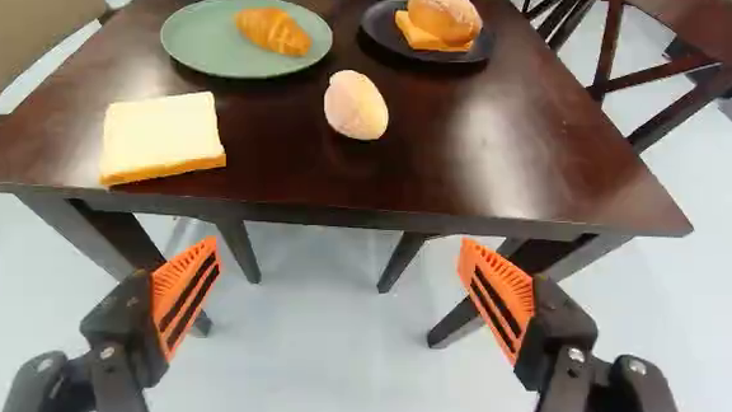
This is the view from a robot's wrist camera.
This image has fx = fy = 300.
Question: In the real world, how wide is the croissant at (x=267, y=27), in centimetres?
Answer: To grasp the croissant at (x=267, y=27), the gripper must open about 6.4 centimetres.

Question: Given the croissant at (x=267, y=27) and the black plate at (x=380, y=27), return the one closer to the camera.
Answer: Of the croissant at (x=267, y=27) and the black plate at (x=380, y=27), the camera is closer to the croissant.

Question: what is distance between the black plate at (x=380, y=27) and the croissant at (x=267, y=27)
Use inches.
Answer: The black plate at (x=380, y=27) and the croissant at (x=267, y=27) sit about 8.3 inches from each other.

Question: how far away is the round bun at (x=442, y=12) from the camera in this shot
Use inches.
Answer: Seen from the camera, the round bun at (x=442, y=12) lies at a depth of 18.6 inches.

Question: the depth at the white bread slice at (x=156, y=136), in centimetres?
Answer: Measured from the camera, the white bread slice at (x=156, y=136) is 30.8 centimetres away.

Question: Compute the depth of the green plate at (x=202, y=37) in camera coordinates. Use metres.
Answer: From where the picture was taken, the green plate at (x=202, y=37) is about 0.462 metres away.

